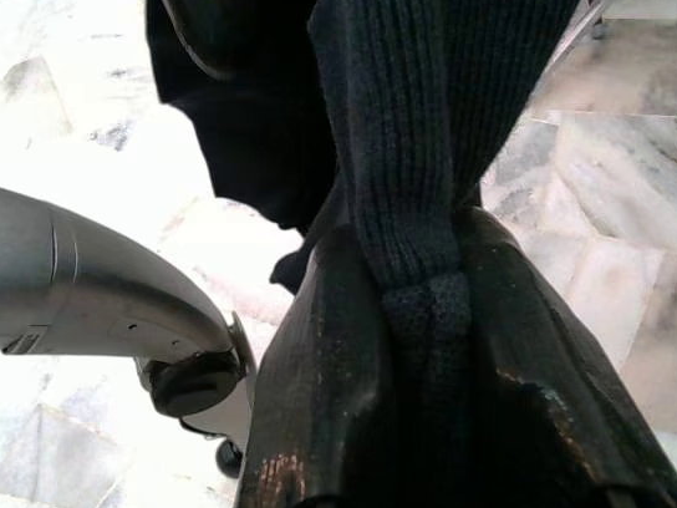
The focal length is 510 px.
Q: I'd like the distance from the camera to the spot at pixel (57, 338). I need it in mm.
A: 299 mm
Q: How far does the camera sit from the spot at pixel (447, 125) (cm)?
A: 6.6 cm
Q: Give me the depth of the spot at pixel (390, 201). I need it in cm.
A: 6.7 cm
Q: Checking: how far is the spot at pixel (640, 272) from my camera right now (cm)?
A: 85.7 cm
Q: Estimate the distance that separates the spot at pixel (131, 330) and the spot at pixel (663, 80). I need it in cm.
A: 118.7 cm
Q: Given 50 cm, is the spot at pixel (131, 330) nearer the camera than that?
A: yes
